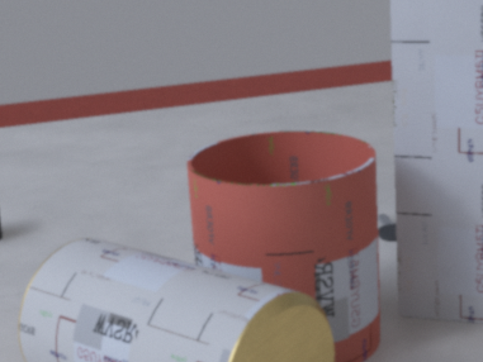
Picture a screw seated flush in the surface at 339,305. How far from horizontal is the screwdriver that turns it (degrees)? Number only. 0
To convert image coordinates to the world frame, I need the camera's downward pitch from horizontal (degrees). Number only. 18
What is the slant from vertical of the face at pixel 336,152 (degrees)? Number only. 0
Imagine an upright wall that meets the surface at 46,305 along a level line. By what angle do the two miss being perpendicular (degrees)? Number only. 58
